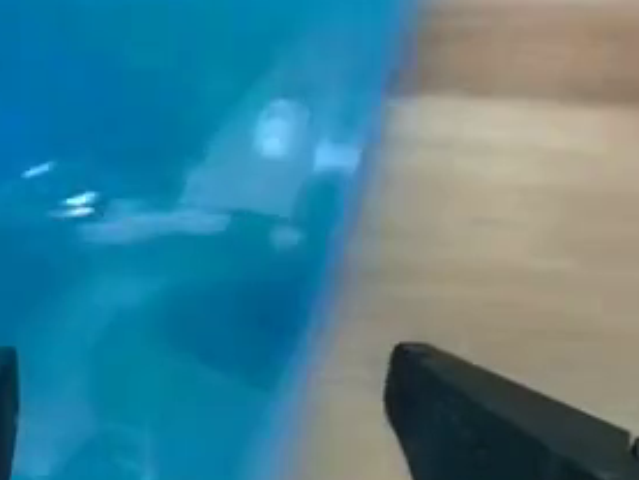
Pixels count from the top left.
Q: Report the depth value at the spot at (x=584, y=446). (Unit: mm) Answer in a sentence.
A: In this image, the depth of the spot at (x=584, y=446) is roughly 83 millimeters.
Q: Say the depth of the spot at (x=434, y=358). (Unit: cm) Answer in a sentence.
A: The spot at (x=434, y=358) has a depth from the camera of 10.9 centimeters.
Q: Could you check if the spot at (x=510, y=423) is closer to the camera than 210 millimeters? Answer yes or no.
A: Yes.
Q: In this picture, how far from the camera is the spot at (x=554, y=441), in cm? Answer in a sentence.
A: The camera sees the spot at (x=554, y=441) at a depth of 8.4 centimeters.
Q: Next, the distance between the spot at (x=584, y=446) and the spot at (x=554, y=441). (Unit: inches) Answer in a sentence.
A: The straight-line distance between the spot at (x=584, y=446) and the spot at (x=554, y=441) is 0.1 inches.
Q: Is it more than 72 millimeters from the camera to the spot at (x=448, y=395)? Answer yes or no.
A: Yes.
